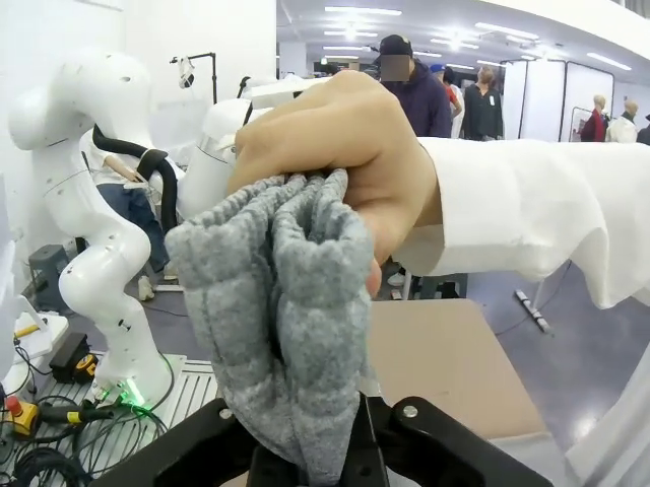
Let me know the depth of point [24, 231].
approx. 2.26 metres
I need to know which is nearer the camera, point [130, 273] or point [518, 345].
point [130, 273]
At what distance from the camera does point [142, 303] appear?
approx. 2.48 metres
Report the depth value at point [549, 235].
approx. 0.22 metres
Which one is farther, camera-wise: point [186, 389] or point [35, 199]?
point [35, 199]
